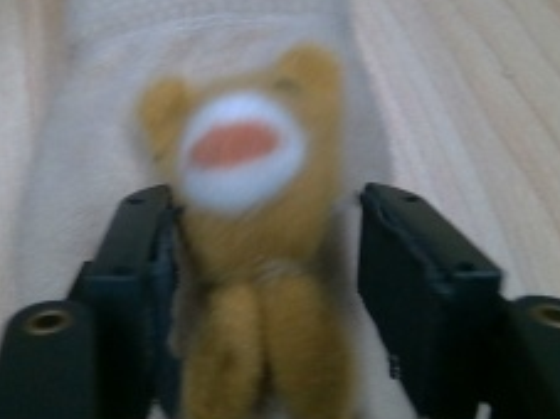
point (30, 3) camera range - 16.4 cm
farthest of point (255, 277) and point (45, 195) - point (45, 195)
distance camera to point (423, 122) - 17.0 cm
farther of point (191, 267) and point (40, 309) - point (191, 267)
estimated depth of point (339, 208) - 9.4 cm
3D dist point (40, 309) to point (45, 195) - 5.0 cm
